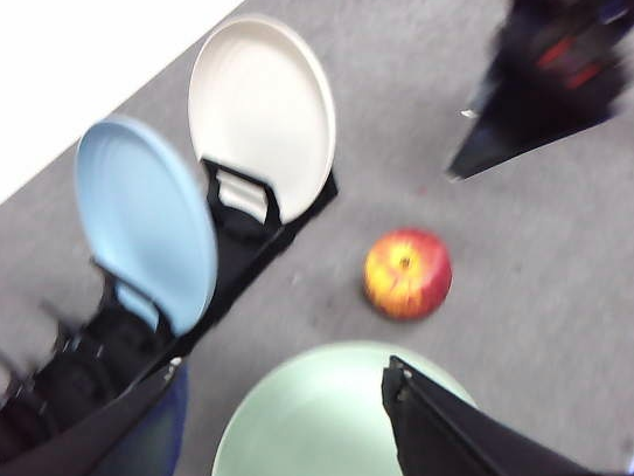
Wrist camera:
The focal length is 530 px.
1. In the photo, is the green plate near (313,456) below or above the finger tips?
Below.
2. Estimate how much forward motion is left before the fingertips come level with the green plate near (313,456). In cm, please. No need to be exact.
22 cm.
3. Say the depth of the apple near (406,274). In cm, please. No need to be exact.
42 cm.
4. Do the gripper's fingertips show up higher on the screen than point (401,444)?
Yes.
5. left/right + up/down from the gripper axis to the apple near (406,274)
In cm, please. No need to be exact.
10 cm to the right, 8 cm down.
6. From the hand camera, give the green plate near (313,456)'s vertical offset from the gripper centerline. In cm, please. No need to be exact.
21 cm down.
